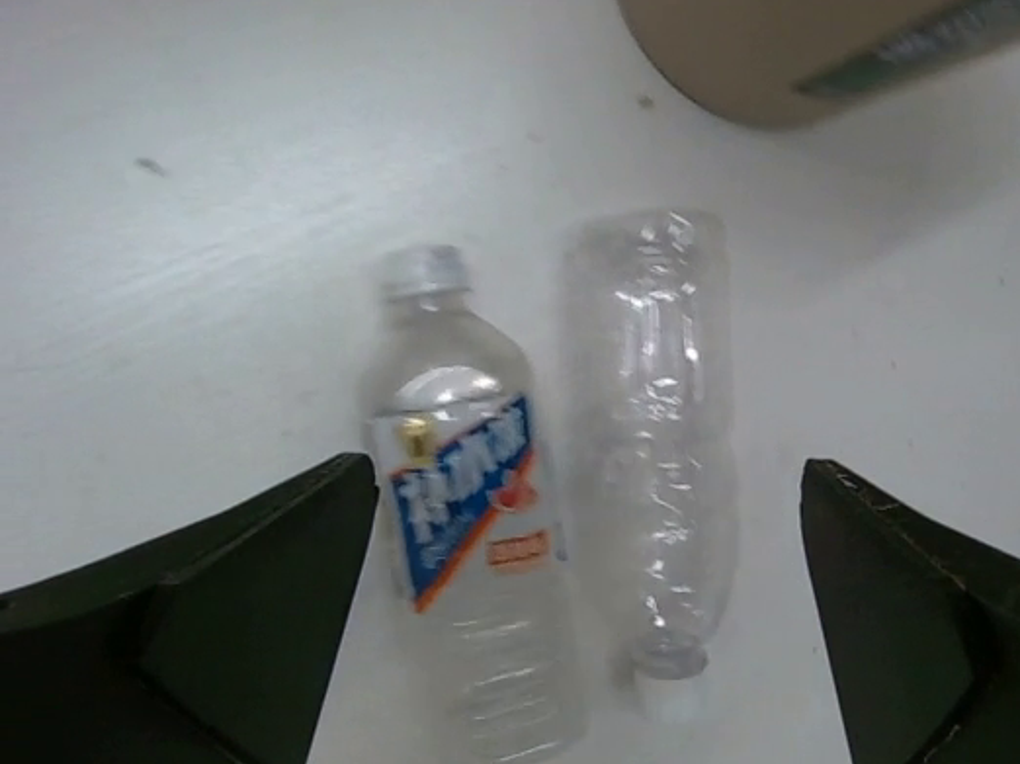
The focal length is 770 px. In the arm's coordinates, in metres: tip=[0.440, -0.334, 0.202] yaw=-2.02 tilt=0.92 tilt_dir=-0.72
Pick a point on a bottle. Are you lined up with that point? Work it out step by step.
Bottle: pixel (458, 448)
Going straight down, the gripper lands at: (481, 431)
Error right in the picture ≈ -0.009 m
Error up in the picture ≈ -0.005 m
Picture right, in the arm's axes = (cos(yaw), sin(yaw)) = (cos(-2.02), sin(-2.02)) = (-0.434, -0.901)
Picture up, in the arm's axes = (-sin(yaw), cos(yaw)) = (0.901, -0.434)
Move = error right * picture right + error up * picture up = -0.009 * (-0.434, -0.901) + (-0.005) * (0.901, -0.434) = (-0.001, 0.010) m
Goal = tip + move = (0.440, -0.334) + (-0.001, 0.010) = (0.439, -0.324) m
Distance to move = sqrt((-0.001)^2 + 0.010^2) = 0.010 m
Lined up (within 0.02 m)? 0.010 < 0.02, so yes
